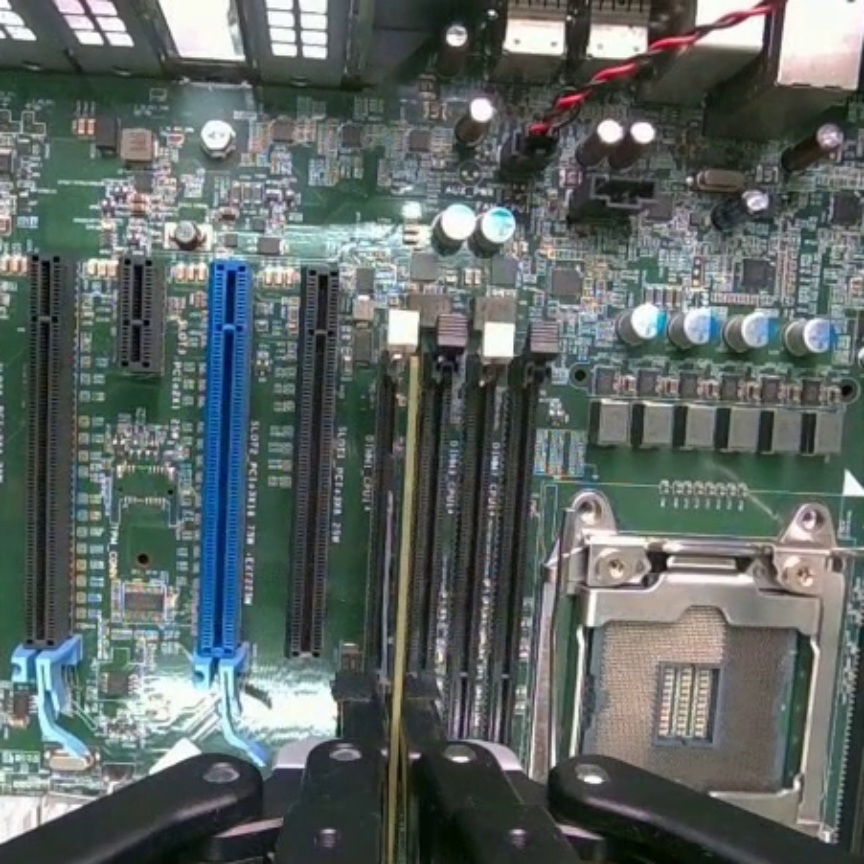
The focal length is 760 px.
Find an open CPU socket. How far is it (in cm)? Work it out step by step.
Location: (690, 671)
Opposite edges: (541, 642), (835, 670)
Size in pixels = √((835 − 541)² + (670 − 642)²) = 295 px
True size ≈ 7.5 cm
Depth = focal length × true size / size in pixels = 760 × 7.5 / 295 = 19.3 cm
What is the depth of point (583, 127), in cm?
17.5
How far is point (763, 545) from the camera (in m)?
0.183
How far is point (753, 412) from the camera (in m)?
0.177
